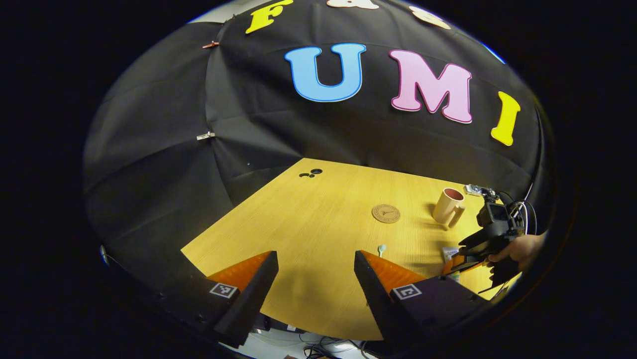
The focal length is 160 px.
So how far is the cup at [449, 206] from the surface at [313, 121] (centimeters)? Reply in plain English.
The Euclidean distance from the cup at [449, 206] to the surface at [313, 121] measures 62.6 cm.

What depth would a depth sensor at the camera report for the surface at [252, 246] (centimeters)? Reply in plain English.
Relative to the camera, the surface at [252, 246] sits at a depth of 32.7 cm.

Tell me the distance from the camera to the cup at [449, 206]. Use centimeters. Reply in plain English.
From the lens, the cup at [449, 206] is about 33.4 cm away.

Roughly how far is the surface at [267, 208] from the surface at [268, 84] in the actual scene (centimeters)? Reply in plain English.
Between the surface at [267, 208] and the surface at [268, 84], the distance is 58.5 cm.

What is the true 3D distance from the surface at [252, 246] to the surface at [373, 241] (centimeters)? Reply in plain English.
The straight-line distance between the surface at [252, 246] and the surface at [373, 241] is 28.6 cm.

